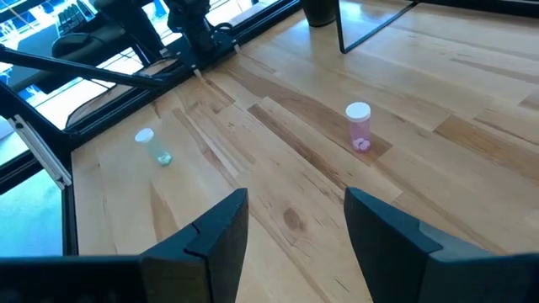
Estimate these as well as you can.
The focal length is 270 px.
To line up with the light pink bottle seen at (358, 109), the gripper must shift right.
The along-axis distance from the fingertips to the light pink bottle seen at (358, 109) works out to 205mm.
